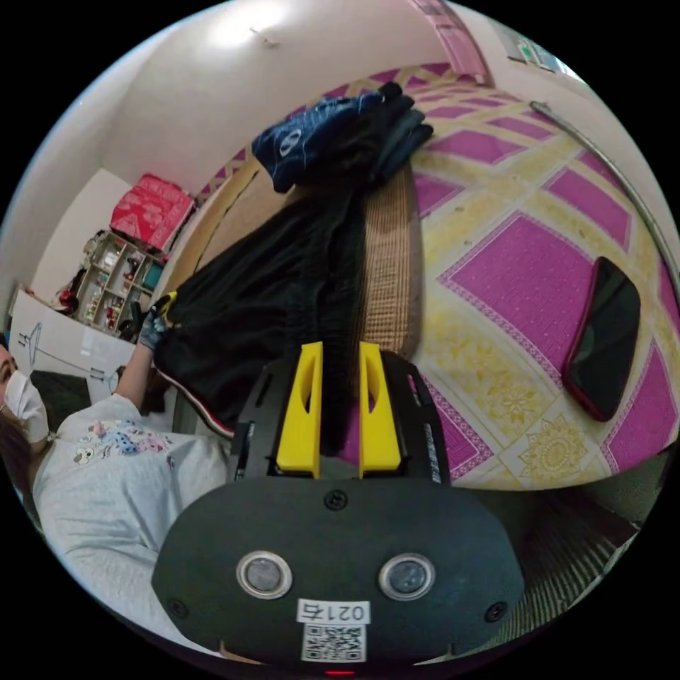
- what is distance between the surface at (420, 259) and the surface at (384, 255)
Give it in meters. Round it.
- about 0.05 meters
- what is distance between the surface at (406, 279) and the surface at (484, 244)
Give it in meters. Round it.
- about 0.12 meters
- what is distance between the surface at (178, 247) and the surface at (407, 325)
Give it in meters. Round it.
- about 2.72 meters
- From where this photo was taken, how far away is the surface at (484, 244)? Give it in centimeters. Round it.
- about 21 centimeters
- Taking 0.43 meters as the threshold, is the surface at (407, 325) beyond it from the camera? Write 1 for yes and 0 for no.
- 0
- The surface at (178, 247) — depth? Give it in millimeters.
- about 1707 millimeters
